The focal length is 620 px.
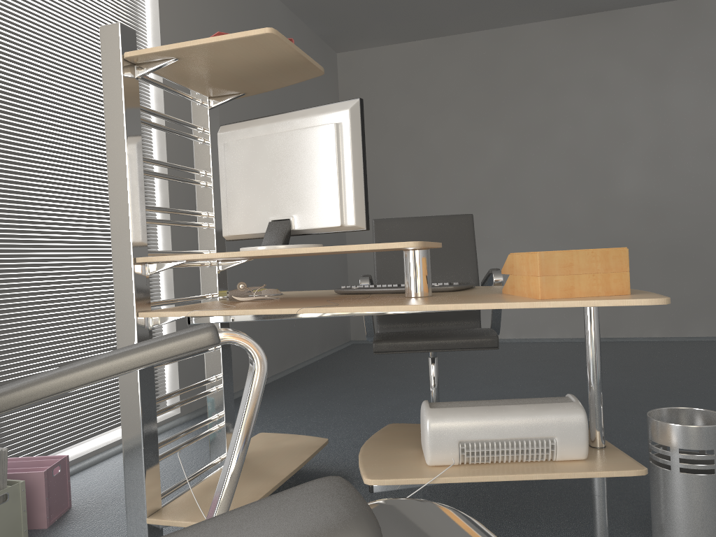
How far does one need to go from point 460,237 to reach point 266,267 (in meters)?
2.02

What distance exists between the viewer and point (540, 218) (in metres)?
5.83

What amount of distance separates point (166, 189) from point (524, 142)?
3.65m

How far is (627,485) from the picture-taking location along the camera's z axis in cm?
221

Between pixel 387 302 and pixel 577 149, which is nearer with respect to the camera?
pixel 387 302

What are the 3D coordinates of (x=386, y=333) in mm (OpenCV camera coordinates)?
(115, 263, 2521)

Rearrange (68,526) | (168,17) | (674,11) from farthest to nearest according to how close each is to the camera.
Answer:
(674,11), (168,17), (68,526)

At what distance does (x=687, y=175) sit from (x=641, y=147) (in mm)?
462

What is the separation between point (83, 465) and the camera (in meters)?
2.70

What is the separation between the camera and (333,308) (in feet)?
5.24

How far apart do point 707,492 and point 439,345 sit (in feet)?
3.32

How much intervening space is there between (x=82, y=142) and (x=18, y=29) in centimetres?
54

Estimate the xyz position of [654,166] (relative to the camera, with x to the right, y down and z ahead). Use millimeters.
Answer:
(2646, -913, 5527)

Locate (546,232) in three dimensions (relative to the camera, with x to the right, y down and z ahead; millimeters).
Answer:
(1767, -338, 5814)

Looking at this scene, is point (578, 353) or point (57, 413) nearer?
point (57, 413)

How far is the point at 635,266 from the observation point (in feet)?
18.4

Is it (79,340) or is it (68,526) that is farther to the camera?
(79,340)

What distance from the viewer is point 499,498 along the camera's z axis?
215cm

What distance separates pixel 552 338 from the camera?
5.81m

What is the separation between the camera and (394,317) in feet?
9.49

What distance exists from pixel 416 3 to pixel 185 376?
3.64 meters

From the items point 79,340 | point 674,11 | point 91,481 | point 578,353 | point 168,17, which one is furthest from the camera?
point 674,11

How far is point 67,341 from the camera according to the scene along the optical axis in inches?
109
